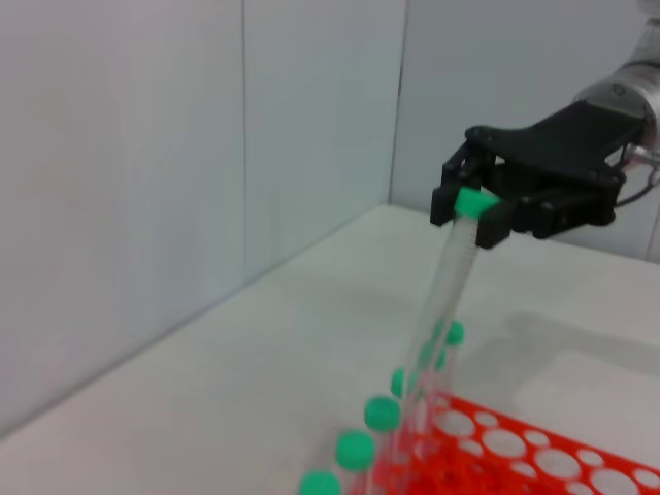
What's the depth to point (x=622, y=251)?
917 mm

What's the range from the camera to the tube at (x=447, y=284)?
390 mm

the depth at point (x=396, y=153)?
1026 mm

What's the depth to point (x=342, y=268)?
801 mm

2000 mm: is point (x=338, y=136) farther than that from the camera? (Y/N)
N

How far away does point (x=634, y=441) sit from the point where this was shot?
528 mm

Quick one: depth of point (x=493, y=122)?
932 mm

